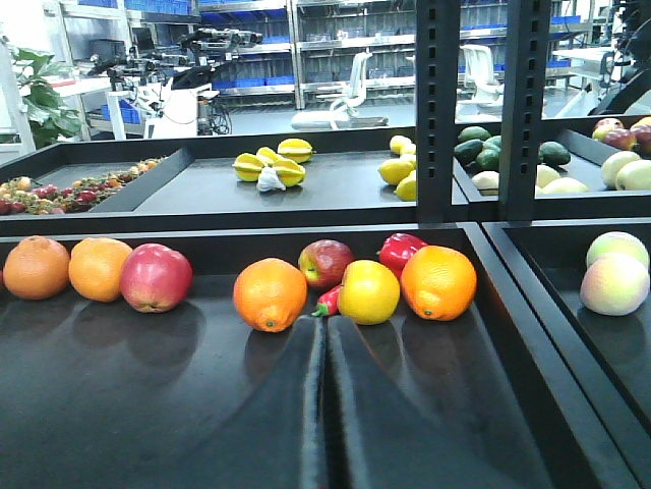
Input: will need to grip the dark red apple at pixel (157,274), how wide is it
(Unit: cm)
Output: 9 centimetres
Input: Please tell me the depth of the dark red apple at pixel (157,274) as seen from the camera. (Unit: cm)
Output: 68 centimetres
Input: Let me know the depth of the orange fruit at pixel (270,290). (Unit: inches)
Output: 24 inches
